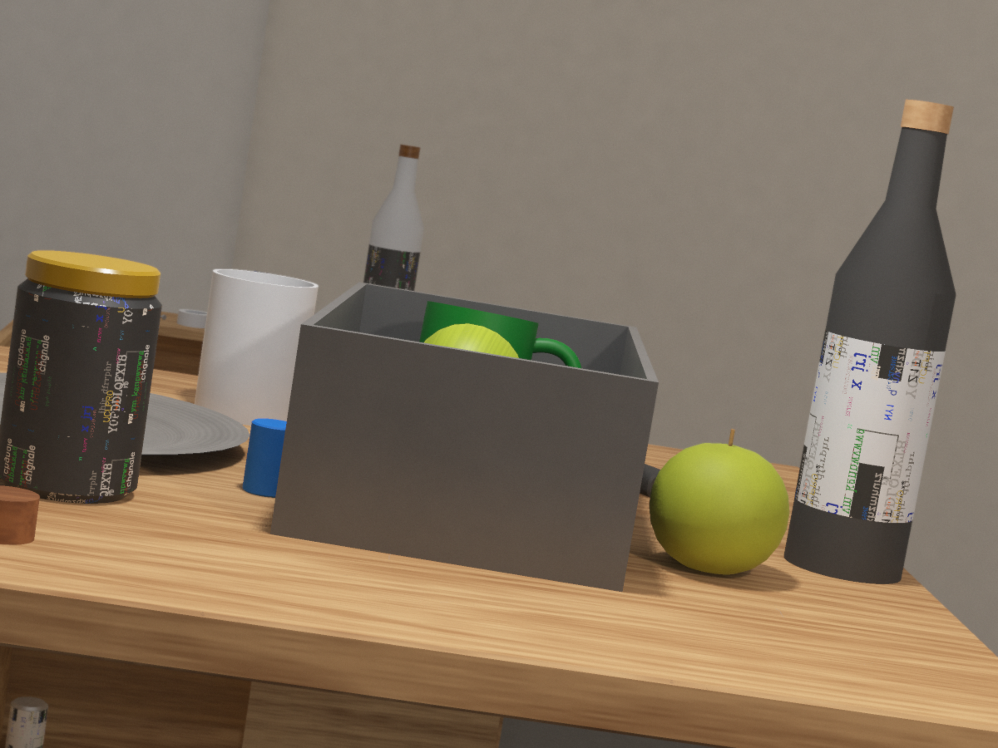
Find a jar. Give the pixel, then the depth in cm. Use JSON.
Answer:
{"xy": [79, 376], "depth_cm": 102.2}

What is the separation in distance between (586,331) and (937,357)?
0.868 feet

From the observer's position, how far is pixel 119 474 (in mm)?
1046

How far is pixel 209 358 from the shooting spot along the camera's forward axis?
1.370m

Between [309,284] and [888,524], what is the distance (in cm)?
48.7

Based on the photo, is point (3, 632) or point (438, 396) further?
point (438, 396)

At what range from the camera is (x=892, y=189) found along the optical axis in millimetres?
1161

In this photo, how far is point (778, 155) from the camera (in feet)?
13.134

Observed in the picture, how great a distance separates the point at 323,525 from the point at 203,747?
1924mm

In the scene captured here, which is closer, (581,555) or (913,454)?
(581,555)

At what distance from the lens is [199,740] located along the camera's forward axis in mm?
2861

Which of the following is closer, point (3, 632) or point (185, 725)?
point (3, 632)

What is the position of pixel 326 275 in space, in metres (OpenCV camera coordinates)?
(-0.452, -0.258, 4.851)

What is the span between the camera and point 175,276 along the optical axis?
193.86 inches

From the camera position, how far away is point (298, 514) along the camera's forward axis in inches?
40.84

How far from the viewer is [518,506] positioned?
1.033 meters

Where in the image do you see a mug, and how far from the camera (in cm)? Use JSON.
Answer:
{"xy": [252, 343], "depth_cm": 135.5}

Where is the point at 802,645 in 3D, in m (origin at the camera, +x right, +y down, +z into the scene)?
(0.161, 0.144, 0.984)

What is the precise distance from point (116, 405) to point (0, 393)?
0.949 ft
